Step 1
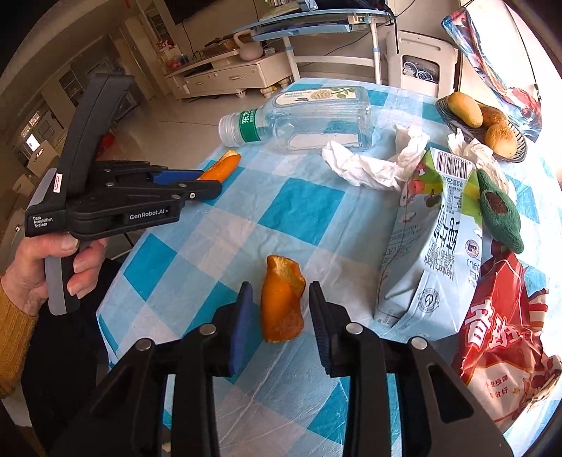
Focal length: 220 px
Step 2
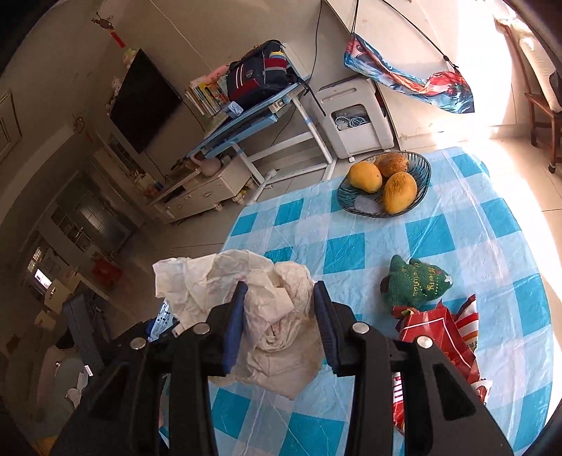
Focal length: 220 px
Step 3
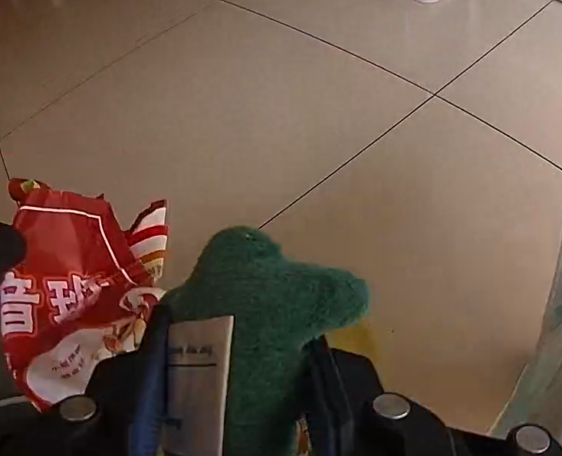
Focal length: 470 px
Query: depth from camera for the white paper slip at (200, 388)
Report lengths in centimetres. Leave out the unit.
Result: 10.3
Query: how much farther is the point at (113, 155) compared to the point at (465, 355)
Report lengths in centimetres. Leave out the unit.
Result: 37.5
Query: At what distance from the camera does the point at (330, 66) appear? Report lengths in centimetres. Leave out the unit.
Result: 97.8
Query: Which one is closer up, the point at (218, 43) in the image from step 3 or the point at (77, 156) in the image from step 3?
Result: point at (77, 156) in the image from step 3
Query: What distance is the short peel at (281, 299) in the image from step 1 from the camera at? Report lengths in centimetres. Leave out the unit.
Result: 11.6
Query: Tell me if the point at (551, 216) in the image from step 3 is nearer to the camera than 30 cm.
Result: Nope.
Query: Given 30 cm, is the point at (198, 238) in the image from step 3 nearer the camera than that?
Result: Nope.
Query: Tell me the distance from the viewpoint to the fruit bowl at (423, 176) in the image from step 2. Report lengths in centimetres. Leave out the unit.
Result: 24.5
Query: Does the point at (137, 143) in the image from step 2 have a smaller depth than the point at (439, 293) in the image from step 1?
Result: Nope.
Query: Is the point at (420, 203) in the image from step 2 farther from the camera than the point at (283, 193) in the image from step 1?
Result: Yep.
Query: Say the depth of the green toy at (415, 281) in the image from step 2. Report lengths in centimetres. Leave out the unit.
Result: 16.4
